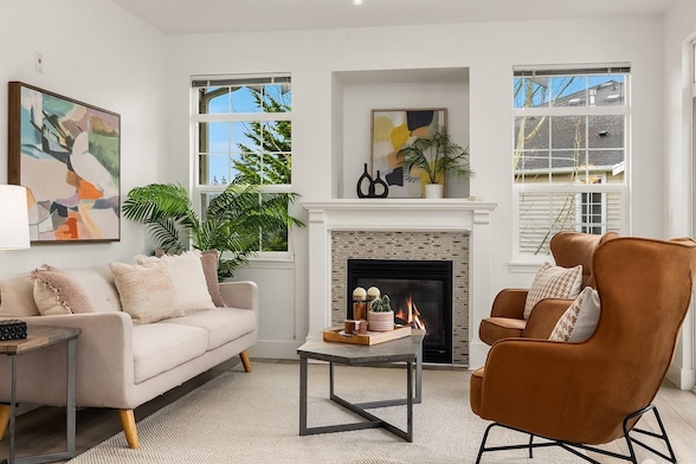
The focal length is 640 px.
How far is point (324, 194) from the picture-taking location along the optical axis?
5.28 meters

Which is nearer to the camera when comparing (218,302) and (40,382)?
(40,382)

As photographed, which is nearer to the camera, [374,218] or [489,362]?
[489,362]

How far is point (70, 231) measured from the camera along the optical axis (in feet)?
13.4

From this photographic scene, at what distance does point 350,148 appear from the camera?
5.64m

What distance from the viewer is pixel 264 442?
321cm

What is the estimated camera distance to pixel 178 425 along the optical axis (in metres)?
3.48

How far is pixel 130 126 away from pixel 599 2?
3.58 metres

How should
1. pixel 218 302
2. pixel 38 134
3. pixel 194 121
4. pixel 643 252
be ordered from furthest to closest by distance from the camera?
pixel 194 121, pixel 218 302, pixel 38 134, pixel 643 252

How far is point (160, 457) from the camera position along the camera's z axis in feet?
9.81

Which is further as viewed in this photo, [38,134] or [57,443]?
[38,134]

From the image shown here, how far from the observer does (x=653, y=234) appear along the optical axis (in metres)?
4.85

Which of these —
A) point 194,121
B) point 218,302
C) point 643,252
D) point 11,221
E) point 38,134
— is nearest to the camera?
point 643,252

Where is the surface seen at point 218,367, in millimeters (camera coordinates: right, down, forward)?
(-1001, 1047, 4960)

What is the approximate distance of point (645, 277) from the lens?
2.25 m

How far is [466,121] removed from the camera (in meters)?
5.45

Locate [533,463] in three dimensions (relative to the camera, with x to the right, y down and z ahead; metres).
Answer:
(0.84, 1.05, 2.92)

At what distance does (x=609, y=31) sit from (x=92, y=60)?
3798mm

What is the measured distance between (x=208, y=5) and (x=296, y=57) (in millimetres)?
864

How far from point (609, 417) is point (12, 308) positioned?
2806 millimetres

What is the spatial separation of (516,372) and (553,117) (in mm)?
3228

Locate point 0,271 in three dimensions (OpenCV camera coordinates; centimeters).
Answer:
(-188, 21, 348)

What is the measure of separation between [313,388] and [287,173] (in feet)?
6.51
